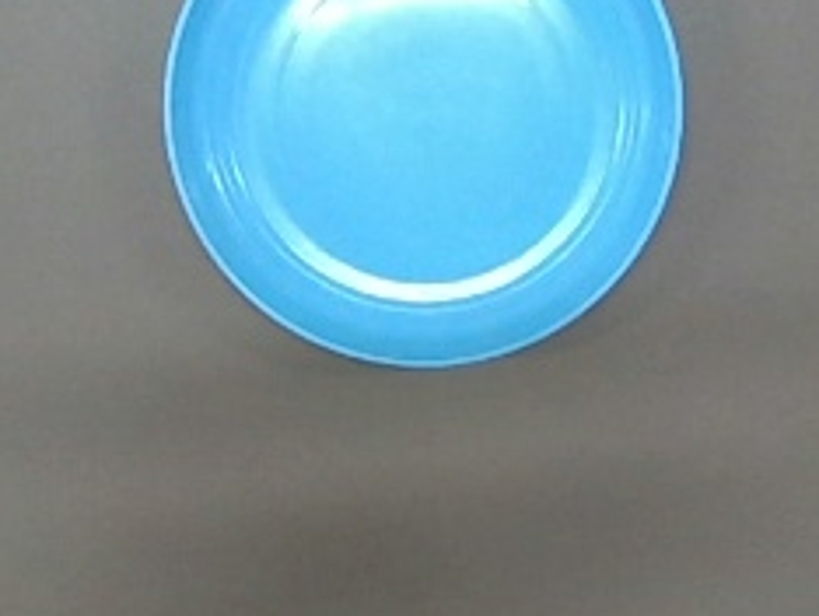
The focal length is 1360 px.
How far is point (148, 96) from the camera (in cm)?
53.9
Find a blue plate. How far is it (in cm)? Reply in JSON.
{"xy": [421, 106], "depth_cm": 53.4}
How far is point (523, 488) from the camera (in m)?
0.566
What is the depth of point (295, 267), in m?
0.537
